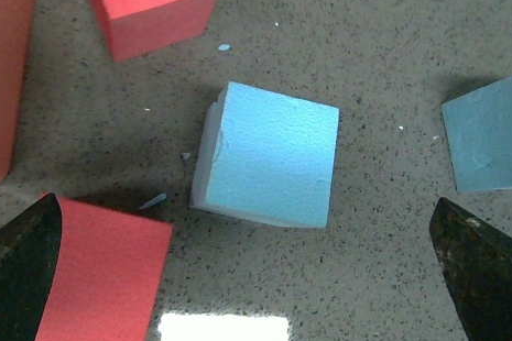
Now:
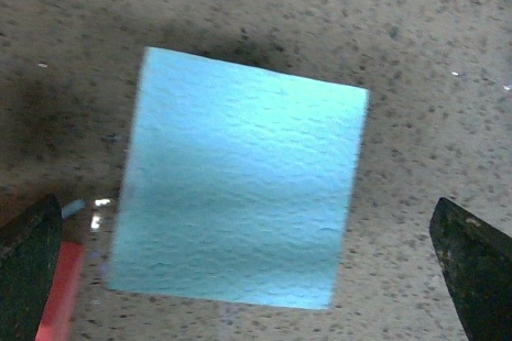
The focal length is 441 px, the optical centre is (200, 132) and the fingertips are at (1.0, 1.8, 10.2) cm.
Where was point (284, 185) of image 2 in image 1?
[297, 155]
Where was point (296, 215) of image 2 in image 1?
[305, 171]
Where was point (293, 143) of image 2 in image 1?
[301, 133]
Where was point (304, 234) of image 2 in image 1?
[309, 182]
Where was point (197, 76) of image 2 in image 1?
[253, 96]
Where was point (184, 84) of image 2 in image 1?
[246, 99]
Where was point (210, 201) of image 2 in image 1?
[259, 160]
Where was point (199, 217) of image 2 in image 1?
[254, 167]
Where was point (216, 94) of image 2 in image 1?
[262, 105]
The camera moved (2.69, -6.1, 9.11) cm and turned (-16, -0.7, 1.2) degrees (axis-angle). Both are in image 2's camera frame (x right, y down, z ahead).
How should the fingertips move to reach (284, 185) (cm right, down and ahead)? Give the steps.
Match in image 1: (297, 155)
Lens distortion: small
With the camera's turn undone = (297, 155) rotated by (16, 0.7, -1.2) degrees = (304, 28)
Disparity in y = 28 - 185 = -157 px
Pixels from centre = 28 - 132 = -104 px
Depth = (focal length * move down - pixels from centre * move ahead) / disparity = (441 * (-6.1) - (-104) * 9.11) / (-157) = (-2690.1 - (-947.44)) / (-157) = -1742.66 / (-157) = 11.1 cm
Right of the camera = (x - centre x) * depth / focal length = (284 - 200) * 11.1 / 441 = 2.1 cm
Down from the camera = (y - centre y) * depth / focal length = (185 - 132) * 11.1 / 441 = 1.3 cm
Offset = (right, down, depth) - fingertips = (2.1, 1.3, 11.1) - (1.0, 1.8, 10.2) = (1.1, -0.5, 0.9) cm
Would the fingertips close on that exact spot? maybe
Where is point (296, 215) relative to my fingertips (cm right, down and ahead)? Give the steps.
Match in image 1: (305, 171)
Lens distortion: small
With the camera's turn undone = (305, 171) rotated by (16, 0.7, -1.2) degrees = (312, 44)
Disparity in y = 44 - 215 = -171 px
Pixels from centre = 44 - 132 = -88 px
Depth = (focal length * move down - pixels from centre * move ahead) / disparity = (441 * (-6.1) - (-88) * 9.11) / (-171) = (-2690.1 - (-801.68)) / (-171) = -1888.42 / (-171) = 11.0 cm
Right of the camera = (x - centre x) * depth / focal length = (296 - 200) * 11.0 / 441 = 2.4 cm
Down from the camera = (y - centre y) * depth / focal length = (215 - 132) * 11.0 / 441 = 2.1 cm
Offset = (right, down, depth) - fingertips = (2.4, 2.1, 11.0) - (1.0, 1.8, 10.2) = (1.4, 0.3, 0.8) cm
Would the fingertips close on that exact spot? maybe
